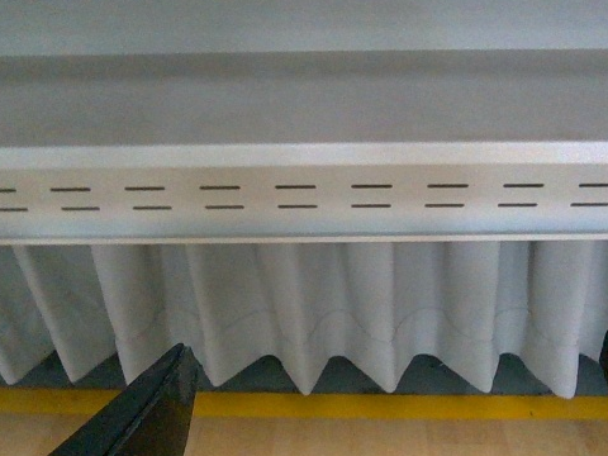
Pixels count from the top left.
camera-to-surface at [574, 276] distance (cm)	69.1
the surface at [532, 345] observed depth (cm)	75.2
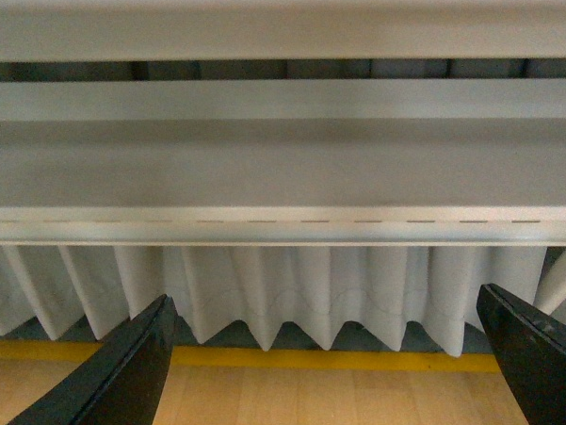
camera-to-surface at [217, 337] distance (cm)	79.2
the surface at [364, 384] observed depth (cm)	76.4
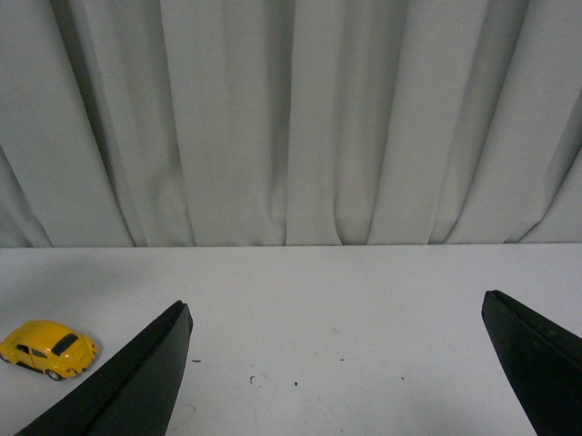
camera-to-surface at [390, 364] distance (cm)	38.3
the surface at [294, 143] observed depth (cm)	44.4
